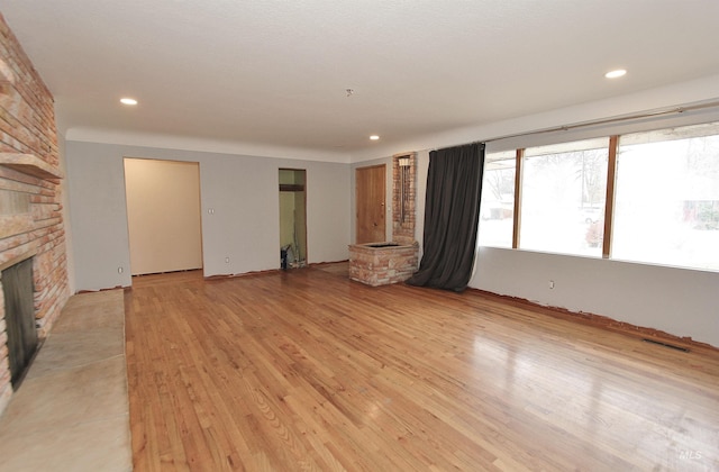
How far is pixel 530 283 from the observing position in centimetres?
443

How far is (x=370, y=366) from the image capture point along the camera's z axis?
107 inches

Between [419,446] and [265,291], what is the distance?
12.4 feet

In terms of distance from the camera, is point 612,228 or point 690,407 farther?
point 612,228

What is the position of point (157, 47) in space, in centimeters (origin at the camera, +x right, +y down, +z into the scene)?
(-141, -132, 235)

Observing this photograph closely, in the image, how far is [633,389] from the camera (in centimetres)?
239

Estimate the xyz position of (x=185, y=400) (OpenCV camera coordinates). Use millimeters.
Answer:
(-1163, 1103, 2246)

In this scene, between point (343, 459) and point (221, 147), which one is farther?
point (221, 147)

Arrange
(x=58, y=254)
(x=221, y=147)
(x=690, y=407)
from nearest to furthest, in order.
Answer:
(x=690, y=407) < (x=58, y=254) < (x=221, y=147)

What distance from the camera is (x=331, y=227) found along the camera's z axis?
24.5ft

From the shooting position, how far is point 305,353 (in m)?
2.97

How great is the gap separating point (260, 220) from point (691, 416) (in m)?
6.08

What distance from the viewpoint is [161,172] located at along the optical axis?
6359 millimetres

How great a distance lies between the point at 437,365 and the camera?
2.73m

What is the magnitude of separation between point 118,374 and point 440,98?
365cm

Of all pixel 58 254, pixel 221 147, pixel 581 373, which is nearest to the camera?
pixel 581 373

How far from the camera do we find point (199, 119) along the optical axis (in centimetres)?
432

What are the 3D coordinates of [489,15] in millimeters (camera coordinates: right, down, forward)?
(759, -1291, 1960)

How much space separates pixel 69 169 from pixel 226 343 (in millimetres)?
3847

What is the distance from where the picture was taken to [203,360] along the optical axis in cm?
283

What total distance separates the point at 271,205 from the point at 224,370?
4.29 m

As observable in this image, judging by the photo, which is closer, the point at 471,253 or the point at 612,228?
the point at 612,228

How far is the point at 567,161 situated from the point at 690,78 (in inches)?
50.2
